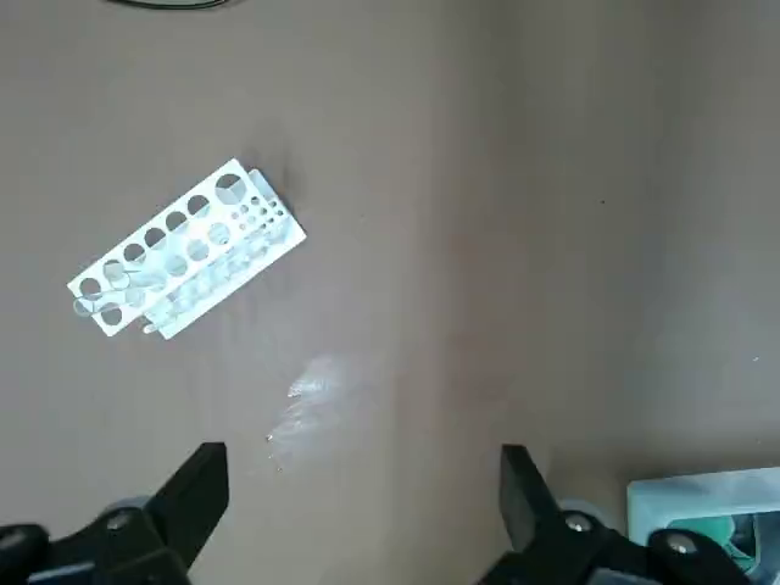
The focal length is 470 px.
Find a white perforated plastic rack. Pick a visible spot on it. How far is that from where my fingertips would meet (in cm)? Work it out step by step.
Where the fingertips would meet: pixel (367, 452), depth: about 15.6 cm
White perforated plastic rack: pixel (221, 234), depth: about 48.0 cm
Ahead = object depth - fingertip depth = 48.0 - 15.6 = 32.4 cm
Right of the fingertips: about -16.6 cm
Down from the fingertips: about -11.6 cm
Total distance = sqrt(ahead^2 + right^2 + down^2) = sqrt(32.4^2 + (-16.6)^2 + (-11.6)^2) = 38.2 cm
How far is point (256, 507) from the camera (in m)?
0.633
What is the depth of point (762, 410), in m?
0.621
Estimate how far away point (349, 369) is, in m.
0.604
